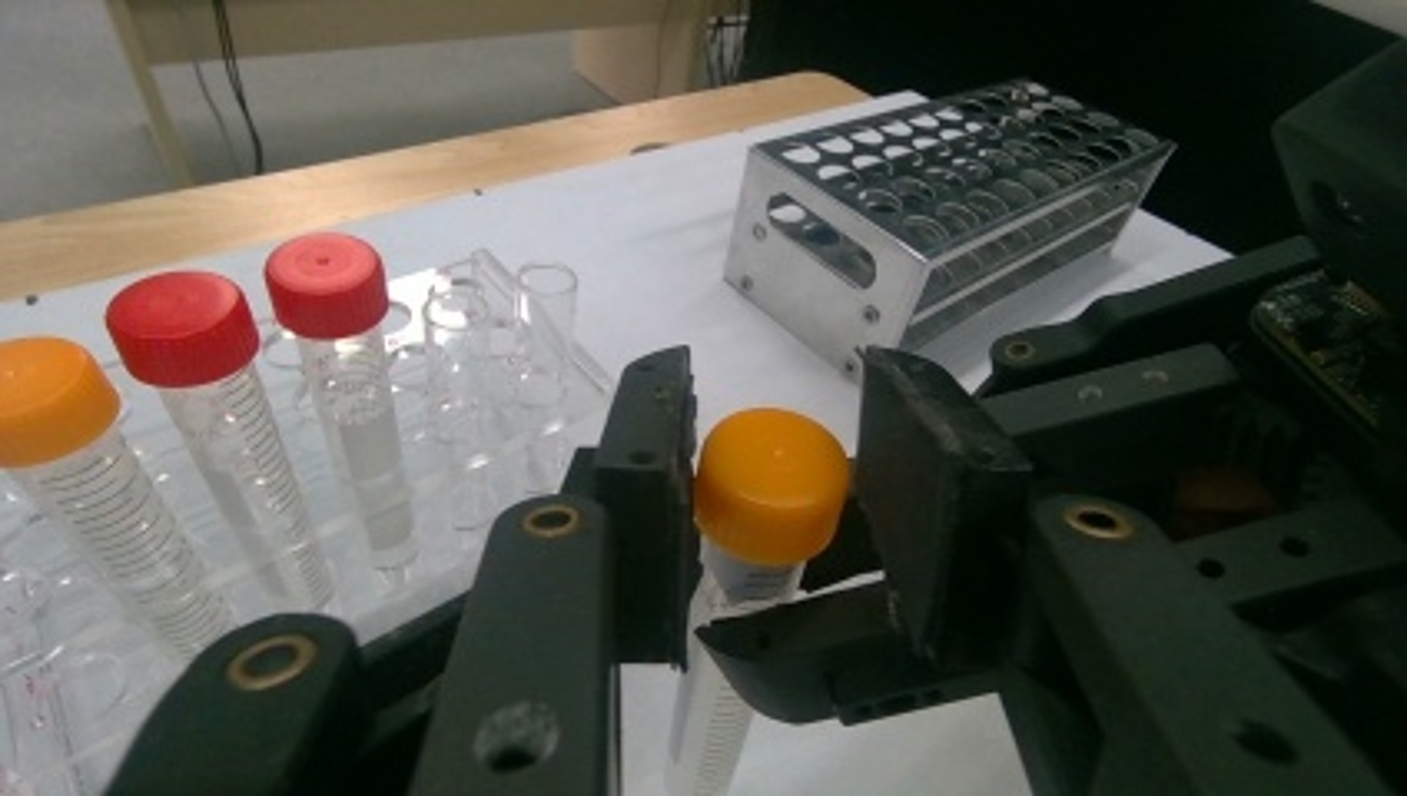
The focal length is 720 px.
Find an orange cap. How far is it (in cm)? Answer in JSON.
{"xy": [774, 469], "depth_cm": 9.6}
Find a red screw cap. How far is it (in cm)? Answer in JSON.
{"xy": [184, 330], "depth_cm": 12.1}
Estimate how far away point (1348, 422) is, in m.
0.10
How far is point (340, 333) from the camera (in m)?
0.14
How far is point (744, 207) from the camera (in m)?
0.34
